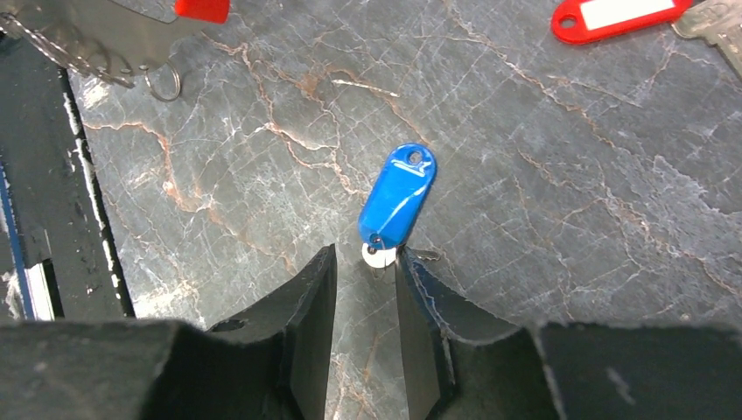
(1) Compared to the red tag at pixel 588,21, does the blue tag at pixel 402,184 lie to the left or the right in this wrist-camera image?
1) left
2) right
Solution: 1
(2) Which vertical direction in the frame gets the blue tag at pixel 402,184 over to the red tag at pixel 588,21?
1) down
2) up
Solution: 2
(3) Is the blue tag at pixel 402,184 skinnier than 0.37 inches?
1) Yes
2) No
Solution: 2
